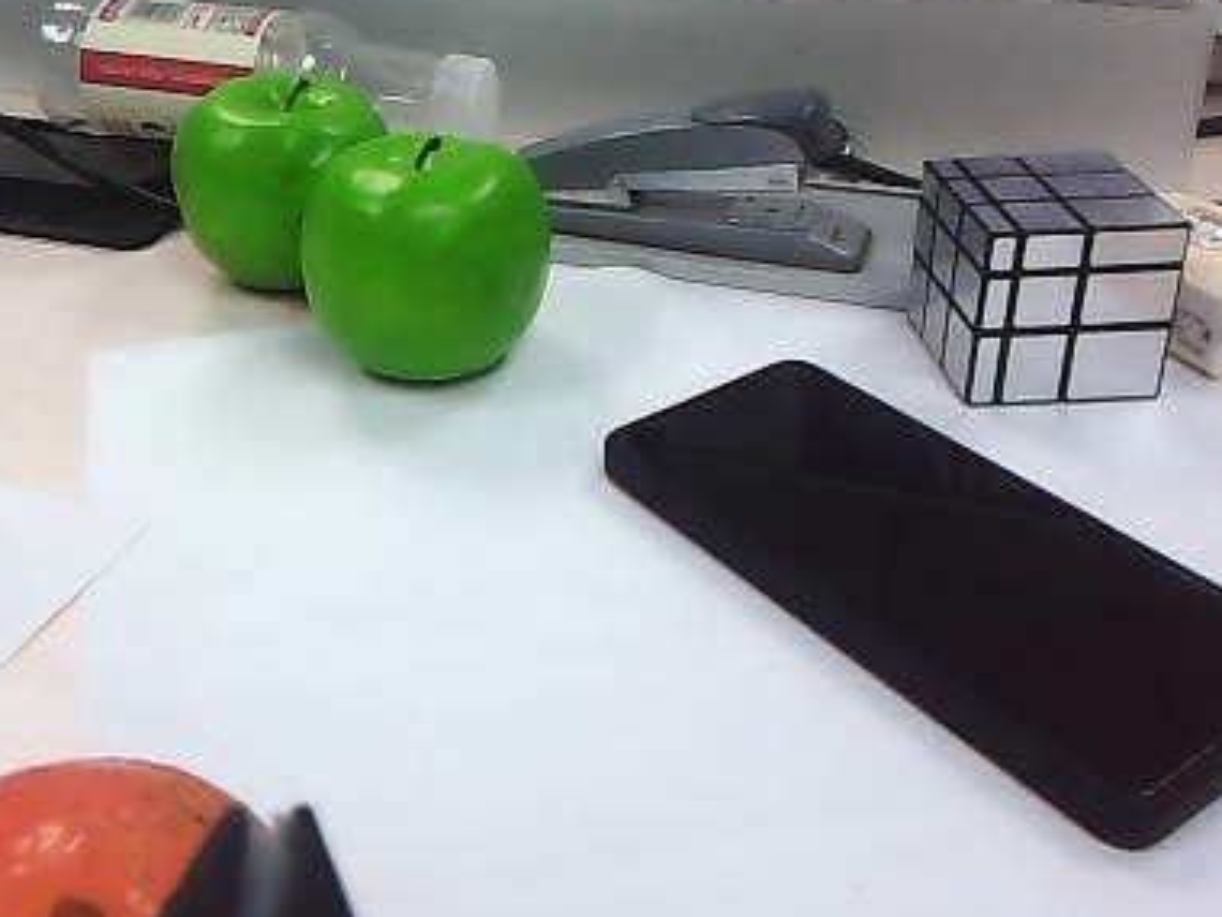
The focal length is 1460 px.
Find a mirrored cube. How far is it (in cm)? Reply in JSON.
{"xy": [1056, 278], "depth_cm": 42.3}
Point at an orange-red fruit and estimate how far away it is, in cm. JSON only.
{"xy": [33, 899], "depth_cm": 20.7}
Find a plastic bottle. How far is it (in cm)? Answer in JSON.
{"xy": [197, 59], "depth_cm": 62.2}
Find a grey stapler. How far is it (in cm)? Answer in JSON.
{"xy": [705, 194], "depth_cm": 53.7}
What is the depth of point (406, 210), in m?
0.434
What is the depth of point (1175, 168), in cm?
55.1
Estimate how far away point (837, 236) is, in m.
0.527
